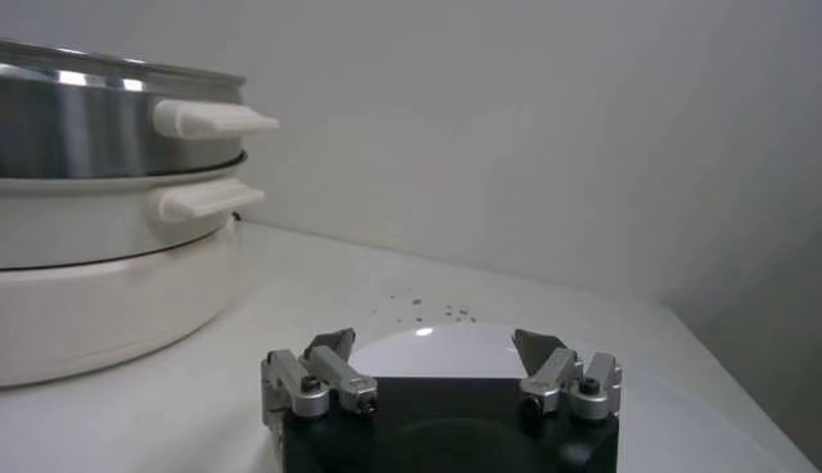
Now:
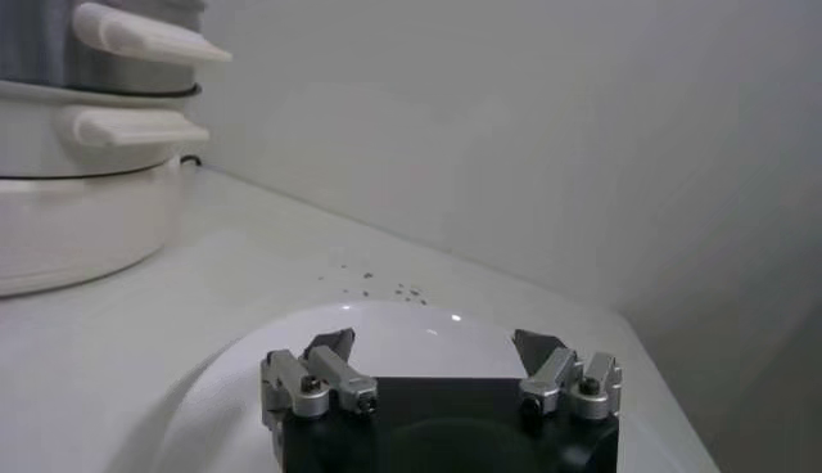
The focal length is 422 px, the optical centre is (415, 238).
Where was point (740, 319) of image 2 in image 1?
[789, 295]
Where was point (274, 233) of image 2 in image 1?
[321, 274]
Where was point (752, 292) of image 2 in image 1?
[796, 267]
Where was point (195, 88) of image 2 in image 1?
[243, 153]
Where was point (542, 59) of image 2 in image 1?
[551, 74]
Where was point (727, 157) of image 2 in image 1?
[747, 139]
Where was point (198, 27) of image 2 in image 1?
[241, 100]
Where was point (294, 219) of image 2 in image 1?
[336, 258]
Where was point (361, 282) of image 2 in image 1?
[412, 309]
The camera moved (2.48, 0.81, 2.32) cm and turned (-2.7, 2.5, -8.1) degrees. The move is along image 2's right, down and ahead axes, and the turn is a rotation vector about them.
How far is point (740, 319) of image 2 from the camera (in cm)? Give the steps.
Match in image 1: (789, 295)
Lens distortion: small
Without the rotation = (789, 295) rotated by (2.7, -2.5, 8.1) degrees = (745, 322)
Disparity in x = 745 - 740 = 5 px, too small to triangulate
Depth ~ 55.4 cm
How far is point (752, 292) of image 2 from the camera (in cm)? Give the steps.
Match in image 1: (796, 267)
Lens distortion: small
Without the rotation = (796, 267) rotated by (2.7, -2.5, 8.1) degrees = (756, 296)
Disparity in x = 756 - 752 = 4 px, too small to triangulate
Depth ~ 54.1 cm
